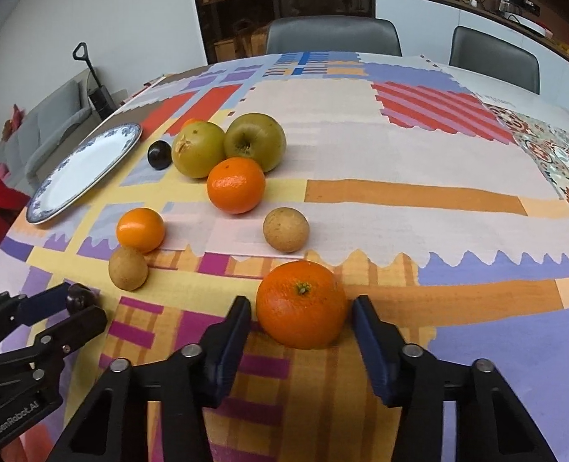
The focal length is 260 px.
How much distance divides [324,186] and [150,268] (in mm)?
139

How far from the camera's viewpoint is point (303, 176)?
0.20 m

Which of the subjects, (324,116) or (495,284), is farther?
(324,116)

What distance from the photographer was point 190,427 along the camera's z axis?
4.5cm

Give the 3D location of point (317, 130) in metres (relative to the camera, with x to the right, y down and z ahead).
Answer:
(0.033, -0.103, 0.247)

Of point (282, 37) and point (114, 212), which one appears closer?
point (114, 212)

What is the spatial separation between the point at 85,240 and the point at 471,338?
0.31 meters

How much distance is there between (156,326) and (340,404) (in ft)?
0.36

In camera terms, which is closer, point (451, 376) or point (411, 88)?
point (451, 376)

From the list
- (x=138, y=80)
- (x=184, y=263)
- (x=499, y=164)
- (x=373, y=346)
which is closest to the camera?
(x=373, y=346)

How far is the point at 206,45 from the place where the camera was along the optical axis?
104.0 cm

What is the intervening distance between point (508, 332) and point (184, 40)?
1913mm

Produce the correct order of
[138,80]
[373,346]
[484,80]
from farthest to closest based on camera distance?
1. [138,80]
2. [484,80]
3. [373,346]

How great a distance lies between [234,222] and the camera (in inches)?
6.93

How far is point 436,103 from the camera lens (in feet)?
0.94

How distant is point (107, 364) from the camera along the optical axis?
11.5 centimetres

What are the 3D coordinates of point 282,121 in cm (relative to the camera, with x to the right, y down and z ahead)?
(-0.3, -12.3, 26.9)

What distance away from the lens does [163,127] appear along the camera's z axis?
316 mm

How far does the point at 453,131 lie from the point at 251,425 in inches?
12.84

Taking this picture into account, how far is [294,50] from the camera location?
57.5 cm

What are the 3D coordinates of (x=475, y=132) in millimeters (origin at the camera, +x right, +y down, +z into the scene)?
(228, -121, 231)

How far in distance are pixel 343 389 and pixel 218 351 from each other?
0.06 meters

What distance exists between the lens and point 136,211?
0.16 metres
